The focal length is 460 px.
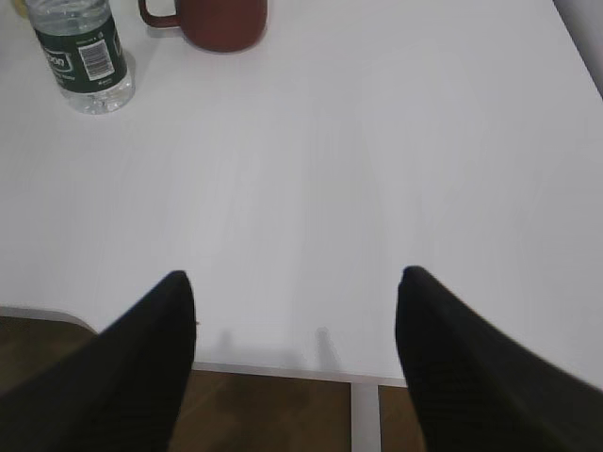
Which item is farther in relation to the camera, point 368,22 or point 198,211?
point 368,22

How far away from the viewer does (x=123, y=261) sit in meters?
0.31

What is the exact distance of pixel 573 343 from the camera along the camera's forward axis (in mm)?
301

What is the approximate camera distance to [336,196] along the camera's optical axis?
35.7 centimetres

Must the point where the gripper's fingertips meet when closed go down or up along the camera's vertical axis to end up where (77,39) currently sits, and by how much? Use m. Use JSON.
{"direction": "up", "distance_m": 0.142}

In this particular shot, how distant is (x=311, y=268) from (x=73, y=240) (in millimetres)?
165

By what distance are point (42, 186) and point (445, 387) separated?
33.9cm

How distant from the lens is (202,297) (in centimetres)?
30.0

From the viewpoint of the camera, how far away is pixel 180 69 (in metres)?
0.43

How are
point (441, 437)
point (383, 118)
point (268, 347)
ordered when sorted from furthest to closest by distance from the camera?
point (383, 118) > point (268, 347) > point (441, 437)

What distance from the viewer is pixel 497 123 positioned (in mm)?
417

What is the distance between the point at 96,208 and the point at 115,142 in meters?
0.07

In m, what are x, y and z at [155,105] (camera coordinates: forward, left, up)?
(0.402, 0.128, 0.089)

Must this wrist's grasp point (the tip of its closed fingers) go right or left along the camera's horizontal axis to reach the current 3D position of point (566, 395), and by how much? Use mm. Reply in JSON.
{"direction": "right", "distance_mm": 40}

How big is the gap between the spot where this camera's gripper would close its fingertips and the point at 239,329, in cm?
18.1

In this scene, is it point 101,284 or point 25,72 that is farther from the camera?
point 25,72

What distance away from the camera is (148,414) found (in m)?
0.09

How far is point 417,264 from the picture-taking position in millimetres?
328

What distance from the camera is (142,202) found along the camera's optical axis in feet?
1.12

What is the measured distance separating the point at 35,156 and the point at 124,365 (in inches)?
13.52

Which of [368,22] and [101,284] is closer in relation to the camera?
[101,284]

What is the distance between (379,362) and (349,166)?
158 mm

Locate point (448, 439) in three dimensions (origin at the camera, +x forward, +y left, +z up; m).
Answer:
(0.090, -0.028, -0.044)

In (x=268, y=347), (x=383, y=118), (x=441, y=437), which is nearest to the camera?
(x=441, y=437)

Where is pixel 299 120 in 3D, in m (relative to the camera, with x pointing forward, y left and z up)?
(0.403, 0.004, 0.078)

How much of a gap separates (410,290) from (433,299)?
0.43 inches

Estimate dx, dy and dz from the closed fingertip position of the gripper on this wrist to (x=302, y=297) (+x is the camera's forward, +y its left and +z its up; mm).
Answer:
(185, -1, -33)
